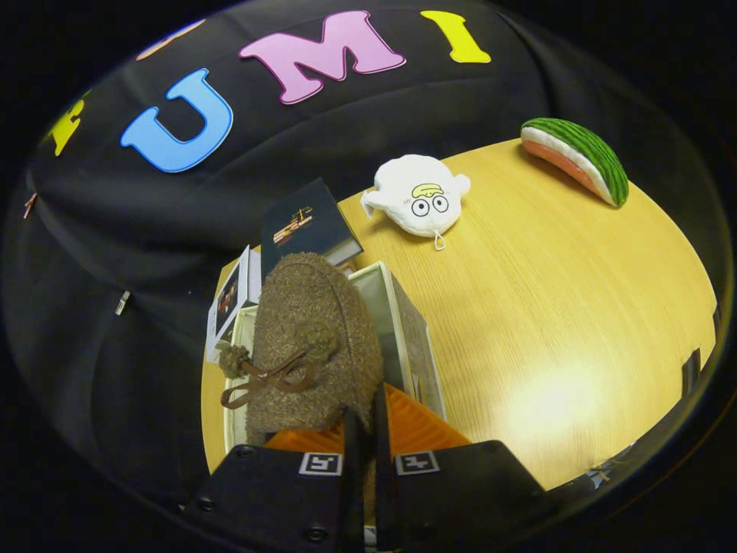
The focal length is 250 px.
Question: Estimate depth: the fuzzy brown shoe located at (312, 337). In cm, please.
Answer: The range from the camera to the fuzzy brown shoe located at (312, 337) is 12.2 centimetres.

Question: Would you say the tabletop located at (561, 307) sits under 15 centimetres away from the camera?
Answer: No

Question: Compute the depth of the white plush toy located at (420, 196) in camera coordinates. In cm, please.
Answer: The depth of the white plush toy located at (420, 196) is 38.1 centimetres.

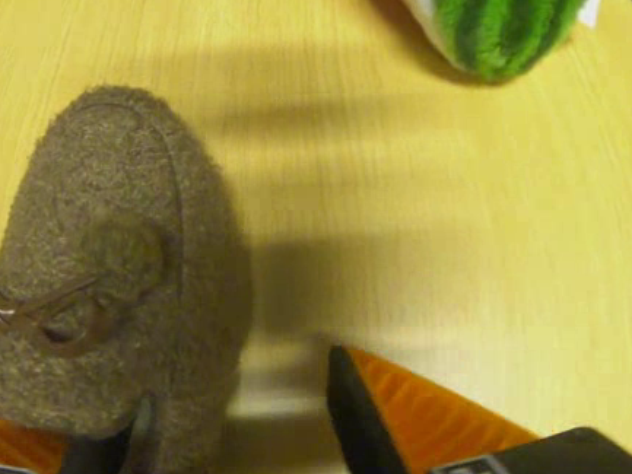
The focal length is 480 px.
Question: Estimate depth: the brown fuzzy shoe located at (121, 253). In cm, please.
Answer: The range from the camera to the brown fuzzy shoe located at (121, 253) is 12.9 centimetres.

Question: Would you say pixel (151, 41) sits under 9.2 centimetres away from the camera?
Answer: No

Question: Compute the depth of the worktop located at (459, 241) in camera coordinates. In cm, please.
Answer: The depth of the worktop located at (459, 241) is 19.5 centimetres.

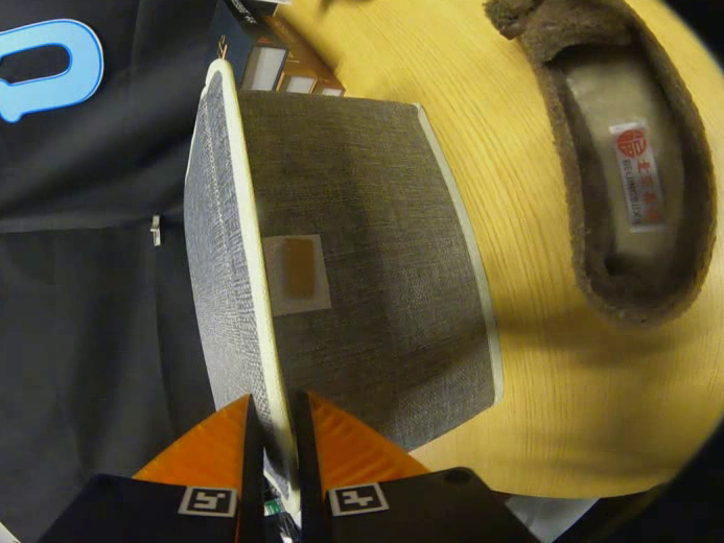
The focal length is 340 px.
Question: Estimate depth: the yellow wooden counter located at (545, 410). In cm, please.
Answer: The range from the camera to the yellow wooden counter located at (545, 410) is 20.8 centimetres.

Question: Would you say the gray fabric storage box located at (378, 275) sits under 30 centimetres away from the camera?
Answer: Yes

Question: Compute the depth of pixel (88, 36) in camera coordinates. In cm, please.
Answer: The depth of pixel (88, 36) is 34.1 centimetres.

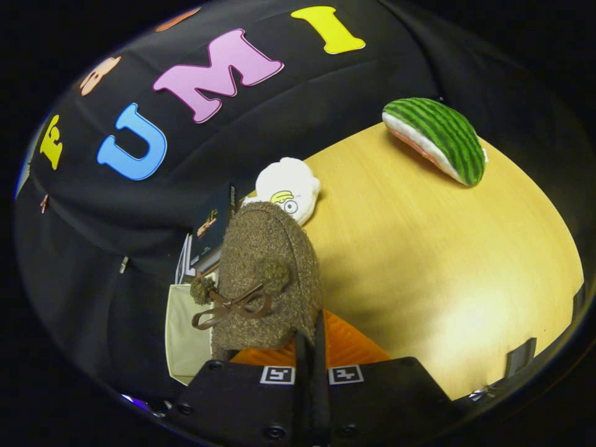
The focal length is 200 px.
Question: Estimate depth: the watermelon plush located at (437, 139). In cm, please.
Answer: The range from the camera to the watermelon plush located at (437, 139) is 26.6 centimetres.

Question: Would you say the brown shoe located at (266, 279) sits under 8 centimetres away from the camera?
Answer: No

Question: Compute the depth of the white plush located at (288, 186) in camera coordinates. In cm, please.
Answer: The depth of the white plush located at (288, 186) is 43.5 centimetres.

